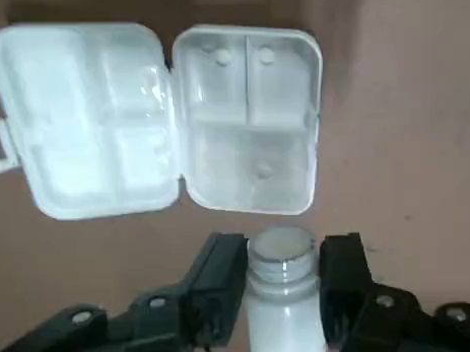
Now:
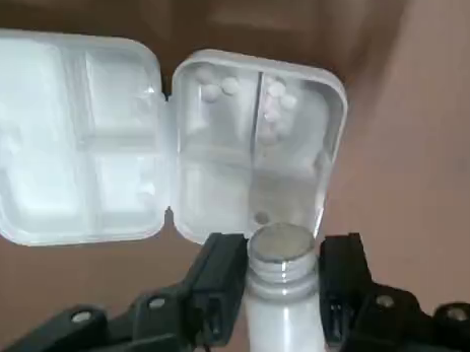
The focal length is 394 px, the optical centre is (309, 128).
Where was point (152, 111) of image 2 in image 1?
[159, 86]
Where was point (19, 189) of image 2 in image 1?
[54, 169]
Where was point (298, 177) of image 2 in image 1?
[290, 132]
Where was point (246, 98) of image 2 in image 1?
[236, 65]
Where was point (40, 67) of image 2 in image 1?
[64, 55]
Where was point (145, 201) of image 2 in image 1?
[160, 171]
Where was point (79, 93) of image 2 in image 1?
[97, 76]
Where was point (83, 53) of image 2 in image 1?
[98, 39]
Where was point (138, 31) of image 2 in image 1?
[141, 21]
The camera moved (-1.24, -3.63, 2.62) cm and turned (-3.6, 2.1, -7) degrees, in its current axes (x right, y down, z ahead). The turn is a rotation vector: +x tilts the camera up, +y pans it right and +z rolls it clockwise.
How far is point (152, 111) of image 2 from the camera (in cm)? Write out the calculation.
Match in image 1: (159, 86)
Lens distortion: small
With the camera's turn undone = (159, 86) rotated by (3.6, -2.1, 7) degrees = (149, 41)
Parallax in y = 41 - 111 = -70 px
Pixels from centre = 41 - 128 = -87 px
Depth = (focal length * move down - pixels from centre * move ahead) / parallax = (394 * (-3.63) - (-87) * 2.62) / (-70) = (-1430.22 - (-227.94)) / (-70) = -1202.28 / (-70) = 17.2 cm
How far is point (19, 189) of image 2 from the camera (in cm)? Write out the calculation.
Match in image 1: (54, 169)
Lens distortion: small
With the camera's turn undone = (54, 169) rotated by (3.6, -2.1, 7) degrees = (32, 112)
Parallax in y = 112 - 189 = -77 px
Pixels from centre = 112 - 128 = -16 px
Depth = (focal length * move down - pixels from centre * move ahead) / parallax = (394 * (-3.63) - (-16) * 2.62) / (-77) = (-1430.22 - (-41.92)) / (-77) = -1388.3 / (-77) = 18.0 cm
